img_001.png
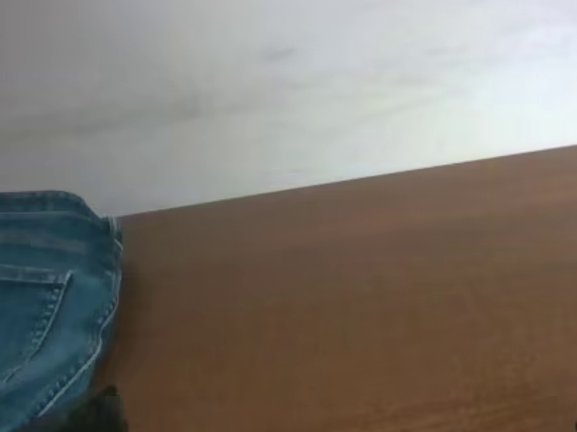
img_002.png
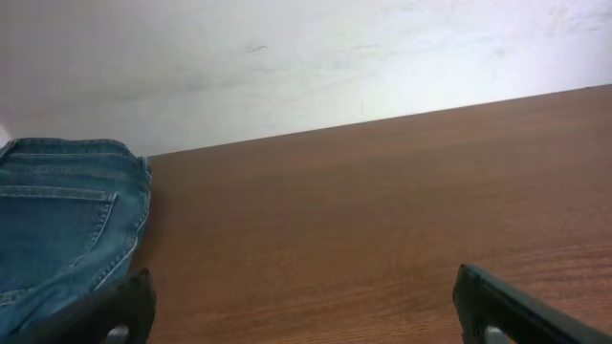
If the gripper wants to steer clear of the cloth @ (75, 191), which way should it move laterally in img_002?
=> right
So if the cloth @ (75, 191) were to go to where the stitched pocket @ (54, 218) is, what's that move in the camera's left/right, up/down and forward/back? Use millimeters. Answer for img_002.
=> left 6, down 30 and back 25
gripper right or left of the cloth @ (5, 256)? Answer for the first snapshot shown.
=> right
